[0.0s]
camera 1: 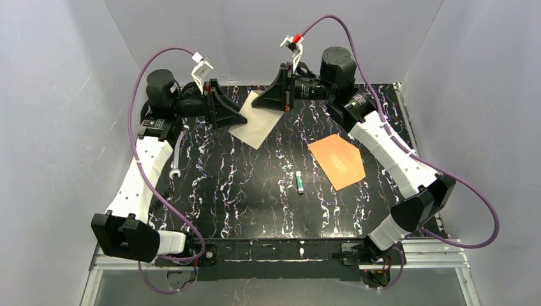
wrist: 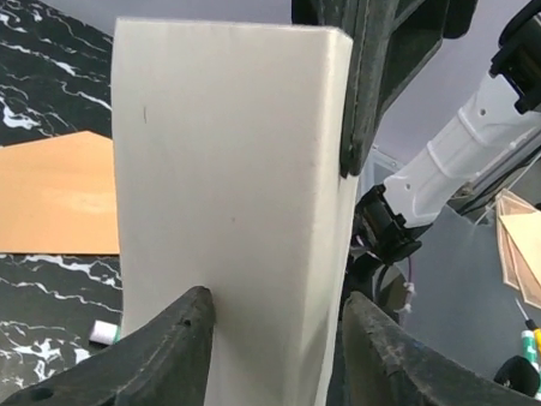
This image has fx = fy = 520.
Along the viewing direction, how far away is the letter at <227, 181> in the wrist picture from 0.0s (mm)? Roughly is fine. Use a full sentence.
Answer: Relative to the camera, the letter at <227, 181> in the wrist picture from 0.0s sits at a depth of 137 mm.
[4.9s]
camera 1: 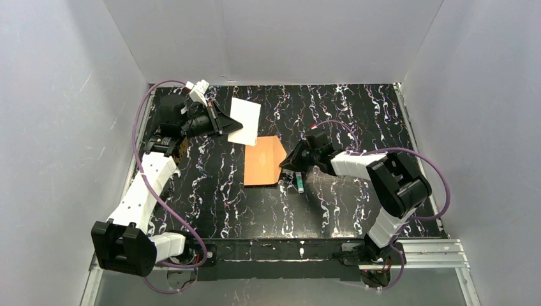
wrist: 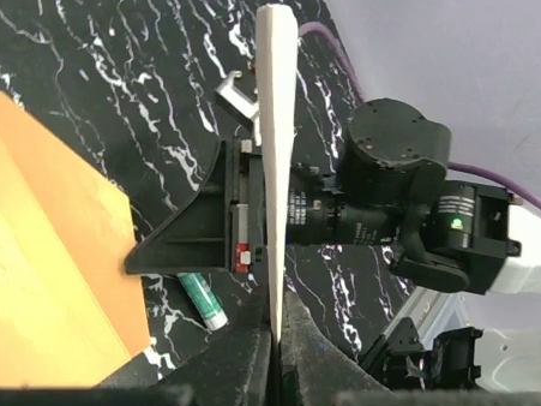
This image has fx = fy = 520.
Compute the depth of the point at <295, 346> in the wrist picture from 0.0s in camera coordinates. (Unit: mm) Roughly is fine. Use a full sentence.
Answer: In camera coordinates, the point at <295, 346> in the wrist picture from 0.0s has a depth of 128 mm.
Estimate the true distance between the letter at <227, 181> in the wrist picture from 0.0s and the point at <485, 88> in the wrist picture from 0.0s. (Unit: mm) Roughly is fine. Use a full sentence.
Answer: The letter at <227, 181> in the wrist picture from 0.0s and the point at <485, 88> in the wrist picture from 0.0s are 435 mm apart.
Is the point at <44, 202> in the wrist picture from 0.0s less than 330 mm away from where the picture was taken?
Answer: nope
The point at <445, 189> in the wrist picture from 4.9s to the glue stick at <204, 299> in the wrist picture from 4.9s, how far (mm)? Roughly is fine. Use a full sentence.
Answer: Measured in 3D, the distance from the point at <445, 189> in the wrist picture from 4.9s to the glue stick at <204, 299> in the wrist picture from 4.9s is 228 mm.
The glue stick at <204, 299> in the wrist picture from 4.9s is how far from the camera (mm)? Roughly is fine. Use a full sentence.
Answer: The distance between the lens and the glue stick at <204, 299> in the wrist picture from 4.9s is 464 mm.
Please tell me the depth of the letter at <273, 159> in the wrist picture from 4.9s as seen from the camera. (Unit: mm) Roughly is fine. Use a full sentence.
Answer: Relative to the camera, the letter at <273, 159> in the wrist picture from 4.9s sits at a depth of 113 mm.
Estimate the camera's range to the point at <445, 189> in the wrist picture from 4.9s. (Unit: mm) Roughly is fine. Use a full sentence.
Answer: By my estimate, the point at <445, 189> in the wrist picture from 4.9s is 379 mm from the camera.
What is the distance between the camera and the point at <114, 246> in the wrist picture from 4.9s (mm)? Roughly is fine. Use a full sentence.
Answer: Along the camera's viewing axis, the point at <114, 246> in the wrist picture from 4.9s is 430 mm out.
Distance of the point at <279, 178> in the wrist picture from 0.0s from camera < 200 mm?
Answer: yep
